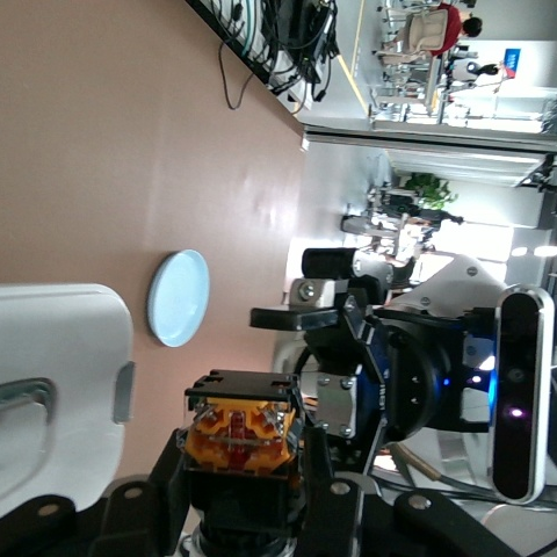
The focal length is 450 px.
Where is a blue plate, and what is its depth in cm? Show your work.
Location: (179, 289)
Endpoints: (166, 345), (190, 249)
Apparent span = √((190 - 166)² + (345 - 249)²) = 99 px
Physical span ≈ 18.5 cm
Depth = focal length × physical span / apparent span = 450 × 18.5 / 99 = 84.1 cm
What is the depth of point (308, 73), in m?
1.214
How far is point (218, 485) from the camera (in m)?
0.138
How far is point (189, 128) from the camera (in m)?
0.795
